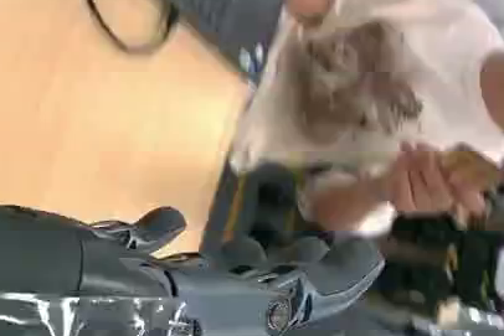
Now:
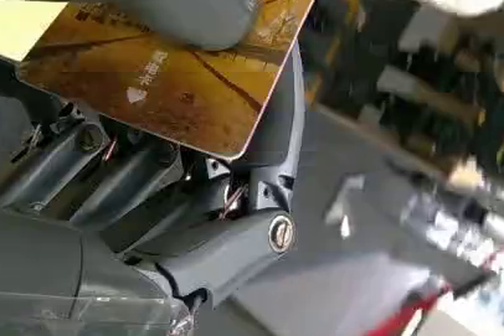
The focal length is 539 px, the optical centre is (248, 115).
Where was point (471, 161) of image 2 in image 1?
[453, 302]
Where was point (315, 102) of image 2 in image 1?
hidden
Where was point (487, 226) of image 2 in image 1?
out of view
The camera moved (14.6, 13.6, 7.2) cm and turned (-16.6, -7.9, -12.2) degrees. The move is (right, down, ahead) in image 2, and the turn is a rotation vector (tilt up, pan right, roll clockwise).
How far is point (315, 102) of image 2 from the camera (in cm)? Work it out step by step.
In image 1: hidden, so can't triangulate
Estimated depth ~ 272.2 cm
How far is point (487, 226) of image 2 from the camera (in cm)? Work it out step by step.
In image 1: out of view, so can't triangulate
Estimated depth ~ 189.1 cm
